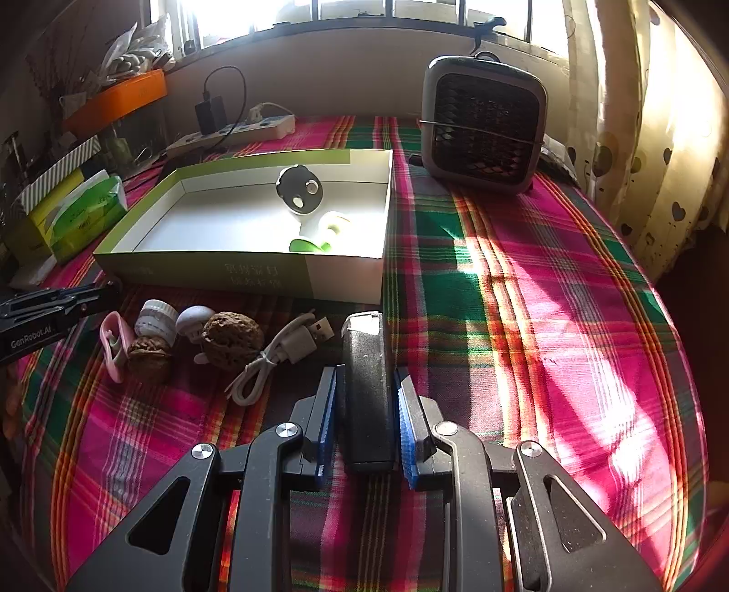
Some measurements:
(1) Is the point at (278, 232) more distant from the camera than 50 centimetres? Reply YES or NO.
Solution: NO
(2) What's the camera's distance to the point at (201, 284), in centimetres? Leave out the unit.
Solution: 16.2
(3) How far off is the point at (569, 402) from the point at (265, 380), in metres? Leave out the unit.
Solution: 0.161
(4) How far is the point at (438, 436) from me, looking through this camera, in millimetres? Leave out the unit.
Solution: 74
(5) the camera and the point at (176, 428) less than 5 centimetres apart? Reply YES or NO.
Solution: NO
